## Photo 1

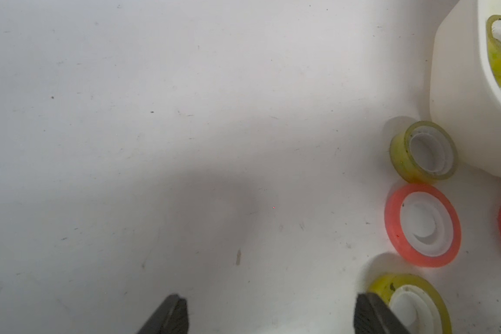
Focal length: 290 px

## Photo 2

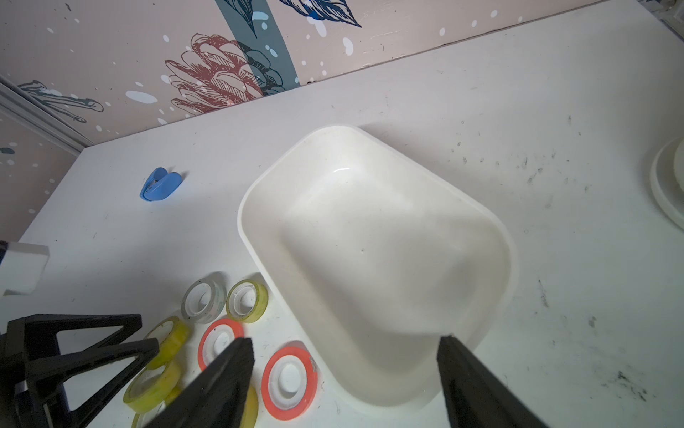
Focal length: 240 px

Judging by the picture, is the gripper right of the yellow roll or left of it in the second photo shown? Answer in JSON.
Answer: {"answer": "right"}
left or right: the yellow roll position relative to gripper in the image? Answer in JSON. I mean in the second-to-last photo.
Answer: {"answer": "right"}
